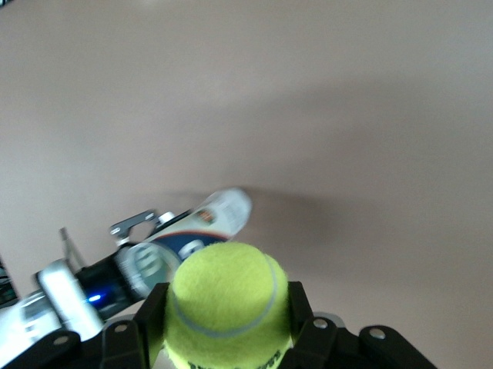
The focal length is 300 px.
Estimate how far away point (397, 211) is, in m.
0.39
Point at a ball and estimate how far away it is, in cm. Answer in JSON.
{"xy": [226, 318], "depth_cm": 11.9}
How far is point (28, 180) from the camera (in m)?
0.87
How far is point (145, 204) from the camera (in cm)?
63.3
